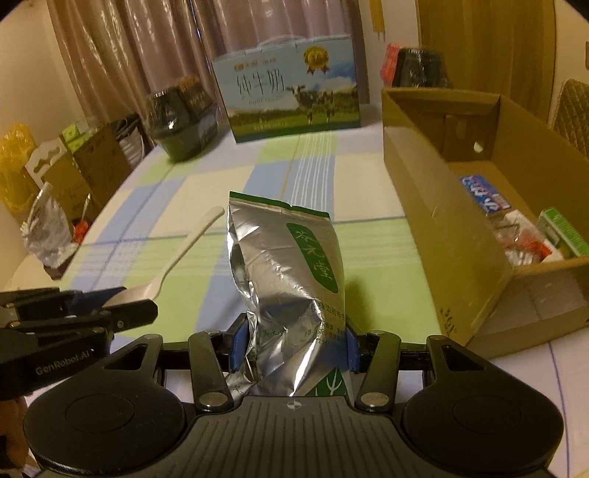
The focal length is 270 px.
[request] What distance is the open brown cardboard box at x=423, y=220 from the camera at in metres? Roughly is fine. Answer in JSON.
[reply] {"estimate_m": 0.25}
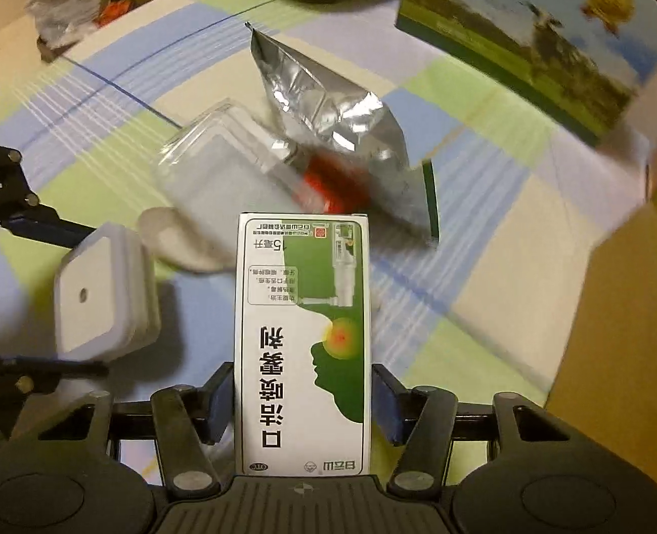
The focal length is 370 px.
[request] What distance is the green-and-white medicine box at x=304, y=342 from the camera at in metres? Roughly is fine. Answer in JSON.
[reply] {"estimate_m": 0.13}
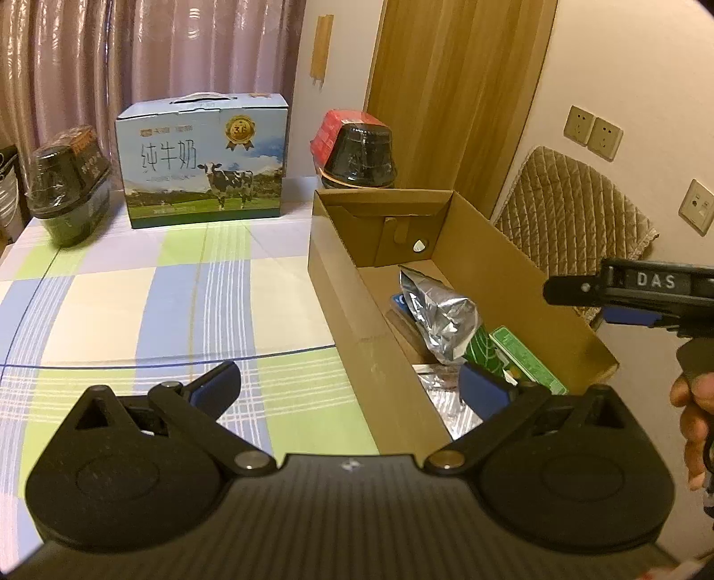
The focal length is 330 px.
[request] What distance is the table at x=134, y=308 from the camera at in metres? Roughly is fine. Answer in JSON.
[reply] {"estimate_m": 0.37}
